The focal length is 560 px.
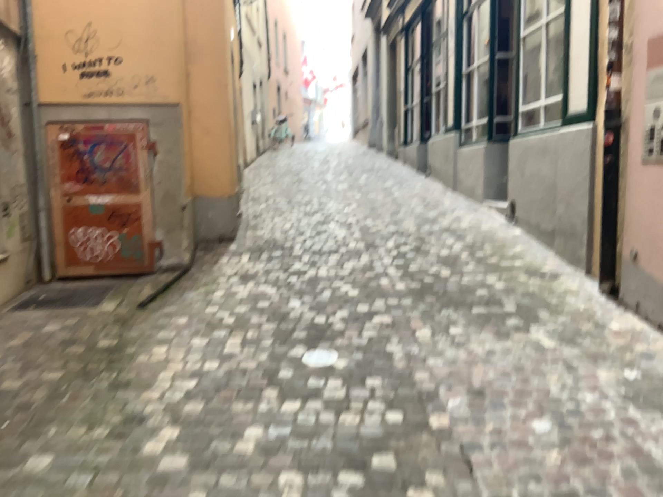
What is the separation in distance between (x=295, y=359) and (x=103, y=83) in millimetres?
3004

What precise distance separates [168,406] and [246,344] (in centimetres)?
75

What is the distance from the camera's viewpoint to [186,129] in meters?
4.80

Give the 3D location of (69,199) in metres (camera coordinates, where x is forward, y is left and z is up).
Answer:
(4.67, 2.14, 0.41)

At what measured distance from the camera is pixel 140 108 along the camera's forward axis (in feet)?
15.4

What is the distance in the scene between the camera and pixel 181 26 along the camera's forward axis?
181 inches

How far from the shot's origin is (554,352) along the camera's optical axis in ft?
10.3

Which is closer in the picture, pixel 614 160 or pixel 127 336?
pixel 127 336

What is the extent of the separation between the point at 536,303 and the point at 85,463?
2.97 meters

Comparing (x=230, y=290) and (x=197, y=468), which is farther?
(x=230, y=290)

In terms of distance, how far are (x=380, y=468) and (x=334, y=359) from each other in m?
0.96

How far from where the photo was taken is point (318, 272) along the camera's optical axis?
461 centimetres

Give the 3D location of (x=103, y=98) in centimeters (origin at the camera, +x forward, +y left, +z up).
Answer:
(462, 184, 124)

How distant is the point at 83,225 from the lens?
4719 millimetres

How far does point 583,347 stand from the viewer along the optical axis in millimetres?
3195

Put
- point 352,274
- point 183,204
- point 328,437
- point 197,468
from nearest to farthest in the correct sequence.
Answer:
1. point 197,468
2. point 328,437
3. point 352,274
4. point 183,204

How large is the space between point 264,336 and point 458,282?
1.72 m

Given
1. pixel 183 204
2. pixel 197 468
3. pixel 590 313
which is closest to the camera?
pixel 197 468

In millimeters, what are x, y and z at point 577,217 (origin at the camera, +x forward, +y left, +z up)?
(4340, -1953, 243)

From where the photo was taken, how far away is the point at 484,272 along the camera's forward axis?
454cm

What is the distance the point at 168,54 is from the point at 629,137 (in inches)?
140

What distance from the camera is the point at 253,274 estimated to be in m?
4.58

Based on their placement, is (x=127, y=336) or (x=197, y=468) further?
(x=127, y=336)
